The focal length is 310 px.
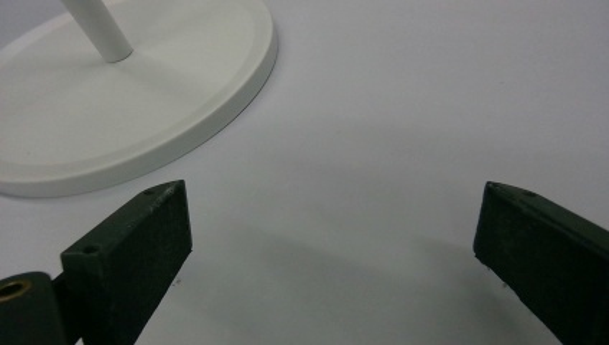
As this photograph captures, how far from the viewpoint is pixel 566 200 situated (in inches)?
4.49

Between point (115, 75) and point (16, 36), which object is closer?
point (115, 75)

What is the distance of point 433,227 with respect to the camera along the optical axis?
0.114 m

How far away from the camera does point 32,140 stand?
161mm

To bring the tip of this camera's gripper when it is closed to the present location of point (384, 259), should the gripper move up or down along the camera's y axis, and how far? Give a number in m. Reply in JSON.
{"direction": "down", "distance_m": 0.024}

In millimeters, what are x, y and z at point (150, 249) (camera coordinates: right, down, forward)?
(-35, 17, 70)

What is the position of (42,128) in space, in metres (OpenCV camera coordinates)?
(-0.141, -0.023, 0.166)

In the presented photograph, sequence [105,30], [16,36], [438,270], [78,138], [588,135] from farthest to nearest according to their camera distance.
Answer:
1. [16,36]
2. [105,30]
3. [78,138]
4. [588,135]
5. [438,270]

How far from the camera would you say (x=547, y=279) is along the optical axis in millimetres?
66

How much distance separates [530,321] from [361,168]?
75 millimetres

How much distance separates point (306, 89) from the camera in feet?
0.555

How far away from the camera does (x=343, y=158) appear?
138mm

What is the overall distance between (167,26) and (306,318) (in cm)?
21.1

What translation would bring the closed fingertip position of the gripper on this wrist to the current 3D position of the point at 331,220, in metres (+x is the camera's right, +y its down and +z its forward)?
(0.002, 0.012, 0.009)

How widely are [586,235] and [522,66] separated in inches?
5.26

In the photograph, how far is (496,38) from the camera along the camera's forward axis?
0.177 metres

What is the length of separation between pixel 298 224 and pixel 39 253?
108 millimetres

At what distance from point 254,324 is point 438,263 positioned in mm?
65

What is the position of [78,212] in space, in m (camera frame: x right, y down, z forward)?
(-0.101, 0.018, 0.139)

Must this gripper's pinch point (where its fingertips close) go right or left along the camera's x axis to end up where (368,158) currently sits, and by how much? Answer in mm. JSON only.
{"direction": "right", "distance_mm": 19}

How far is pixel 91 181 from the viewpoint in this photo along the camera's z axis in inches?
5.59

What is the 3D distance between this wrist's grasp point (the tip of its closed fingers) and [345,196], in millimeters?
17

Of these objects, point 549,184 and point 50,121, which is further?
point 50,121

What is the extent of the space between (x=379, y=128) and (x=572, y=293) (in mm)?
97

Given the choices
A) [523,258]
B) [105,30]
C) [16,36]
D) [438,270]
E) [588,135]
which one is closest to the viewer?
[523,258]

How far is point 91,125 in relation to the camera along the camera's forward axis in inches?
6.35

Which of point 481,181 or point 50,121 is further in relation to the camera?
point 50,121
